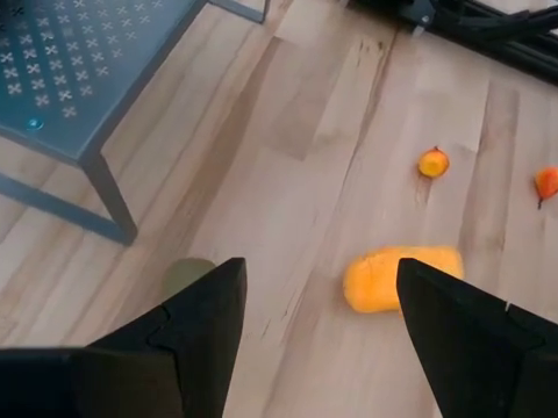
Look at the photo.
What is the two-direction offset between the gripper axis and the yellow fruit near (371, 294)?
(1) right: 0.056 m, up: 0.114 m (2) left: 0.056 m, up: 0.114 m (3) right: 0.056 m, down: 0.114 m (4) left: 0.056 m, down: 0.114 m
3
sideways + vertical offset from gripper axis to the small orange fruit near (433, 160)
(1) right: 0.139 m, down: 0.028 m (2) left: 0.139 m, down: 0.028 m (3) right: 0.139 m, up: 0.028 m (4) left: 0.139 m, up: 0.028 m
1
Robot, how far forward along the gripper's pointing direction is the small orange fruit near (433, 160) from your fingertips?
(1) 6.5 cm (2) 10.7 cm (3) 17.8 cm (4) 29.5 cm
4
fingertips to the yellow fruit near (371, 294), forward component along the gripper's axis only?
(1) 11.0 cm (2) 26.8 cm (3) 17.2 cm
3
